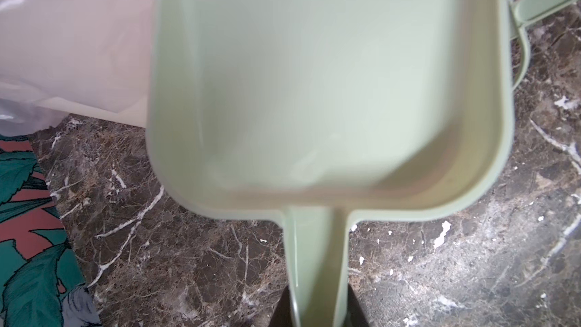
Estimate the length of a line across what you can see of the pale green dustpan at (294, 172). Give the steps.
Physical size ≈ 10.7 cm
Edge pixels: (155, 172), (500, 172)
Size in the image = 500 - 155 = 345 px
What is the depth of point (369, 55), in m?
0.09
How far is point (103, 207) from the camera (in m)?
0.36
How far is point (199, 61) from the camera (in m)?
0.10
